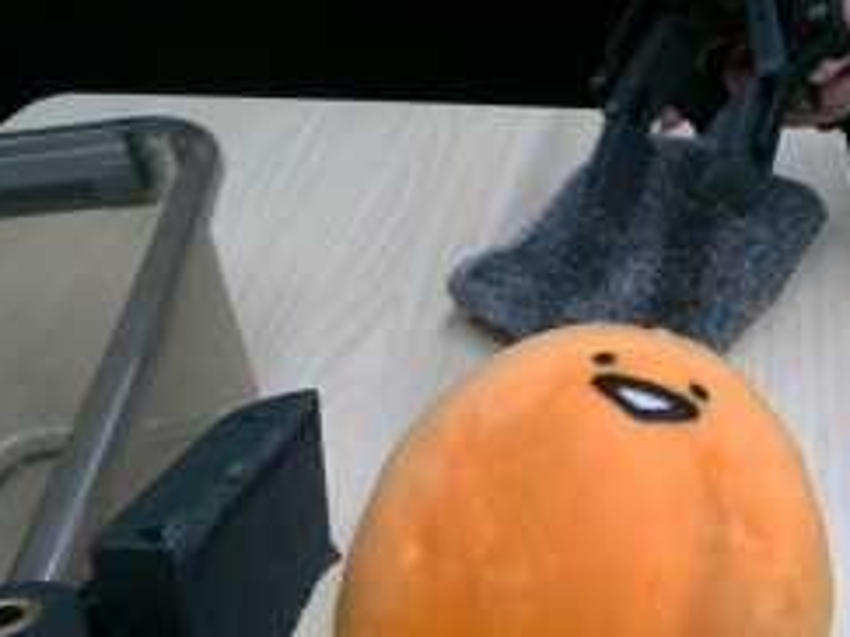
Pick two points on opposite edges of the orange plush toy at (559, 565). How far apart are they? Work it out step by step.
Physical size ≈ 12.2 cm
Edges: (348, 565), (827, 565)
Size in the image = 827 - 348 = 479 px
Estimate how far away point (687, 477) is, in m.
0.180
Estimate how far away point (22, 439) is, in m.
0.332
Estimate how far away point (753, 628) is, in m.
0.174
